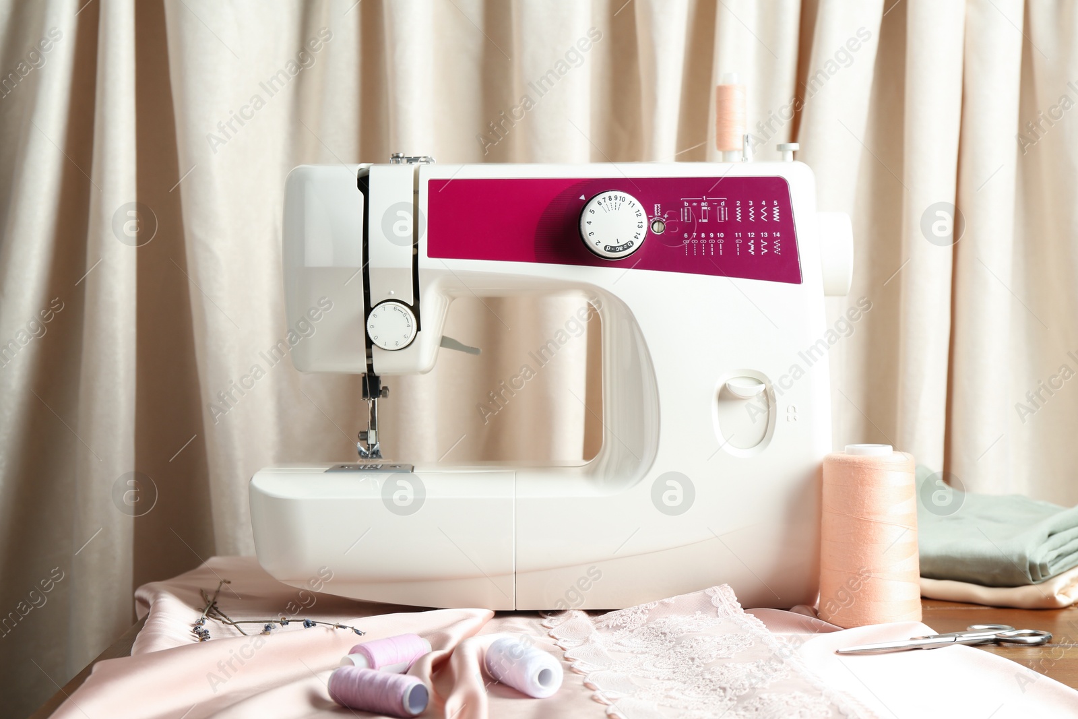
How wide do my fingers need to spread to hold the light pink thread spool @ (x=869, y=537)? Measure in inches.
2.3 in wide.
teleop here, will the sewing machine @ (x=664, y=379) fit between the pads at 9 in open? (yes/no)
no
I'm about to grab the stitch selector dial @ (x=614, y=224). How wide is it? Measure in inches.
1.8 in wide.
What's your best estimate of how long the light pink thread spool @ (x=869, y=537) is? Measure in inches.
Around 4.4 in, longest side.
